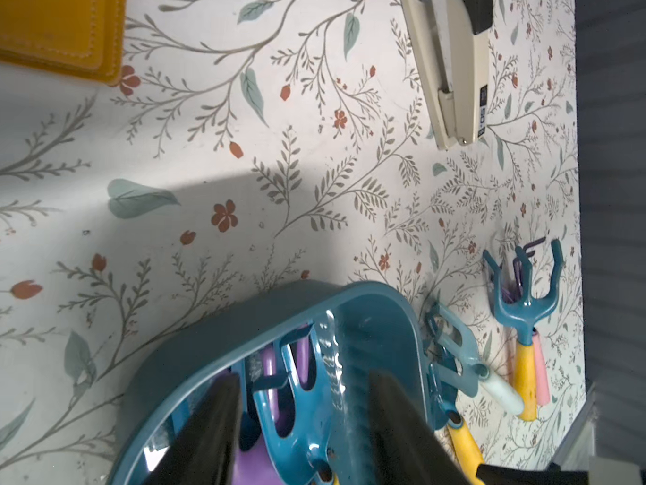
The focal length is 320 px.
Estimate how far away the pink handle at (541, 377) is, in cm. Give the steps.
True size: about 9.4 cm
Endpoints: (538, 332), (544, 405)
Size in pixels = sqrt((544 - 538)^2 + (405 - 332)^2) = 73 px
Distance from the camera = focal length * true size / size in pixels = 320 * 9.4 / 73 = 41.2 cm
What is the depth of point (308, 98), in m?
0.212
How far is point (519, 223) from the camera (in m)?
0.397
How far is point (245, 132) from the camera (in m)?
0.187
